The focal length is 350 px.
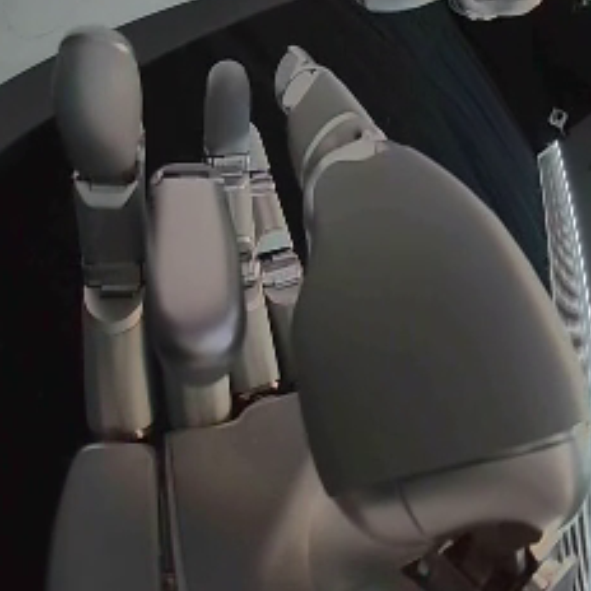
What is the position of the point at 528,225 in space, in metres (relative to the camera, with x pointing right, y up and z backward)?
(1.522, 0.300, -1.900)

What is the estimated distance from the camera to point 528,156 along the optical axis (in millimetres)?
2207

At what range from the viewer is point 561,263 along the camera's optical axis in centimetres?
178.5

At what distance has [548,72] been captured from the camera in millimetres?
1989

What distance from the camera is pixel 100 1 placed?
188 millimetres

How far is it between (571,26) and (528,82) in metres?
0.534

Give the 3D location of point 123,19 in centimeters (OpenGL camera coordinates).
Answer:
(-14.8, 16.9, -22.2)

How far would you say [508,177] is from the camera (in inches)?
74.06

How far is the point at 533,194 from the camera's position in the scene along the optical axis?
208.6 centimetres

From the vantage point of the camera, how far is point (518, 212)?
1.853 m

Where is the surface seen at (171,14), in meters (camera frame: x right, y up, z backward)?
(-0.131, 0.214, -0.279)

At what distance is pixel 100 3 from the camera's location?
19.0 cm

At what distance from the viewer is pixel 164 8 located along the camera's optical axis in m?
0.254

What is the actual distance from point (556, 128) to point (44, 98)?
3.292m
